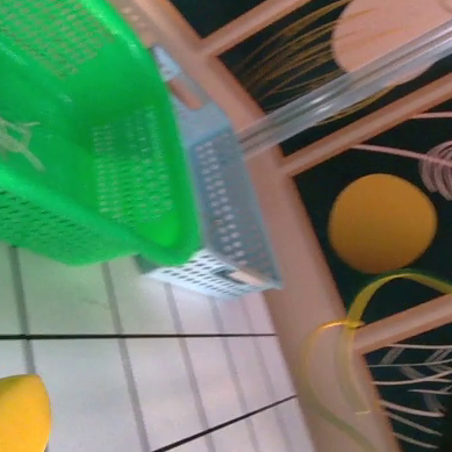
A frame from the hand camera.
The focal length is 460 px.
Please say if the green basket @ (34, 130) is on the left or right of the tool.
Left
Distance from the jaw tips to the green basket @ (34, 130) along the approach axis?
33.0 centimeters
